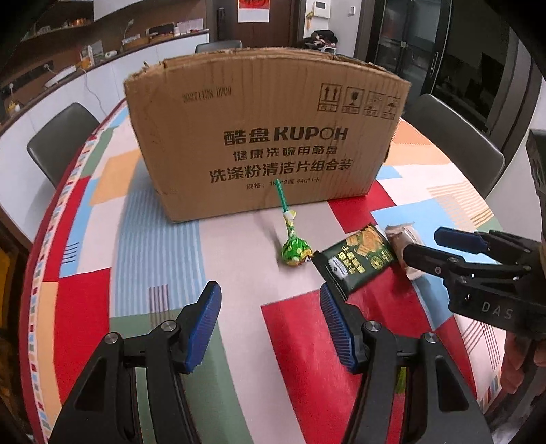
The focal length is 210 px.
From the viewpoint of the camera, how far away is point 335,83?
11.8 centimetres

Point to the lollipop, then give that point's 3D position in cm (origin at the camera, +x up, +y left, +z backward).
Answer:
[294,247], at (-1.3, -1.9, -17.2)

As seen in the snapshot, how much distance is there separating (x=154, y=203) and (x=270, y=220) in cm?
14.3

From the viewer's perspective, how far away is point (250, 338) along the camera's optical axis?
14.8cm

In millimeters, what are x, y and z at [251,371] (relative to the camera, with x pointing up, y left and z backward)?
(-105, 15, -132)

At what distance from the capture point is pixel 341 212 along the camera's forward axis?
8.87 inches

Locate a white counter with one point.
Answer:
(102, 79)

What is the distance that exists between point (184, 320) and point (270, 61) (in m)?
0.152

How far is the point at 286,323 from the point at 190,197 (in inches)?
5.37

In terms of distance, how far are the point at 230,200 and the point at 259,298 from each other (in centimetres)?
9.4

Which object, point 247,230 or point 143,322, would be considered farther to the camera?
point 247,230

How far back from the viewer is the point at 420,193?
0.259 meters

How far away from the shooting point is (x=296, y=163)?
0.175 m

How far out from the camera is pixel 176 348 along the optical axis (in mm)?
67

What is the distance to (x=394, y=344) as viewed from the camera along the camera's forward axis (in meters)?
0.061

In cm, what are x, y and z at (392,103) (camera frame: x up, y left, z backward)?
(11.1, -10.6, -13.4)

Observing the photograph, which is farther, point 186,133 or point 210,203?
point 210,203

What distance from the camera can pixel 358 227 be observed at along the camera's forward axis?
214 millimetres

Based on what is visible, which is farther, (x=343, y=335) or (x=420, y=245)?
(x=420, y=245)
